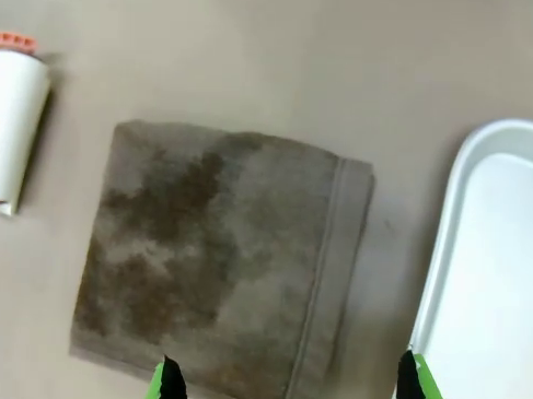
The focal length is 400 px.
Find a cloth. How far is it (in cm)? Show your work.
Position in the image: (227, 233)
Endpoints: (190, 384), (249, 133)
Apparent size = sqrt((249 - 190)^2 + (384 - 133)^2) = 258 px
True size: about 15.6 cm
Depth = focal length * true size / apparent size = 400 * 15.6 / 258 = 24.2 cm
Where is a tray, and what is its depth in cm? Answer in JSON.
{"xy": [523, 289], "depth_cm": 21.5}
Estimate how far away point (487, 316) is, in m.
0.22
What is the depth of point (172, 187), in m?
0.24
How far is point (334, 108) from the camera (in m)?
0.23
